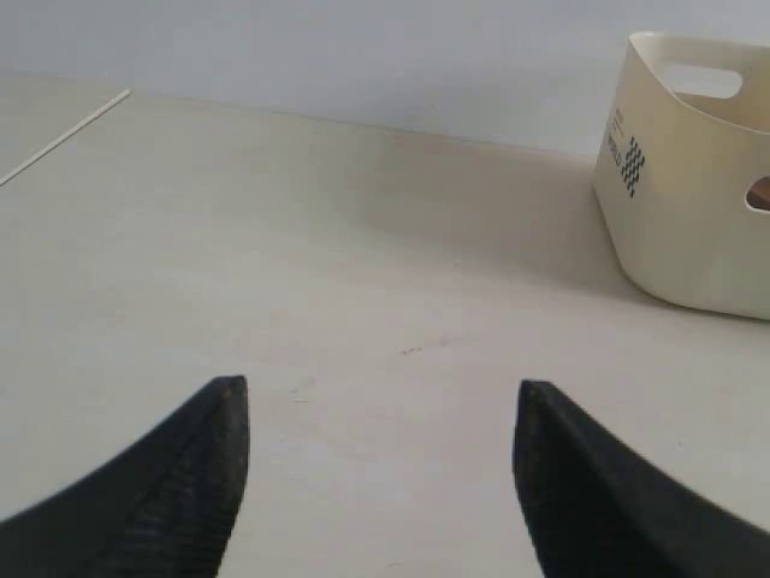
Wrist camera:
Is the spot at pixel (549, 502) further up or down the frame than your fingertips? The spot at pixel (549, 502) is further down in the frame.
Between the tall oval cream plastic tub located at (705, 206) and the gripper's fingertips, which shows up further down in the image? In the image, the gripper's fingertips appear further down.
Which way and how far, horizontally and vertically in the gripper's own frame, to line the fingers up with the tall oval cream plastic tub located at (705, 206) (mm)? It's 210 mm to the right and 31 mm down in the gripper's frame.
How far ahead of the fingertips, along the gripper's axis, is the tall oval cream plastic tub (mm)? Around 278 mm to go.
